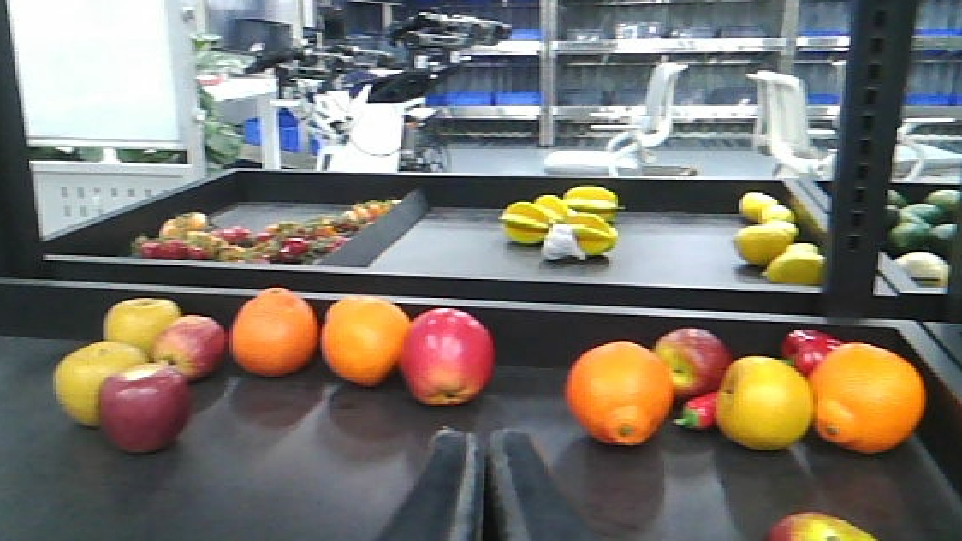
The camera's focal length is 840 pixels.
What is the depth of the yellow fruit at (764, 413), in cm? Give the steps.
Real size ~ 8.1 cm
Opposite edges: (764, 356), (764, 449)
Size in pixels = 449 - 356 = 93 px
Distance from the camera = focal length * real size / size in pixels = 840 * 8.1 / 93 = 73.2 cm
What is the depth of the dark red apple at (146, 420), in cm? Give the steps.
Real size ~ 8.0 cm
Opposite edges: (141, 364), (150, 451)
Size in pixels = sqrt((150 - 141)**2 + (451 - 364)**2) = 87 px
Distance from the camera = focal length * real size / size in pixels = 840 * 8.0 / 87 = 77.2 cm
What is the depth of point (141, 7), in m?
1.685
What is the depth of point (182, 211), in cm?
164.3
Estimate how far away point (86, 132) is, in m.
1.806
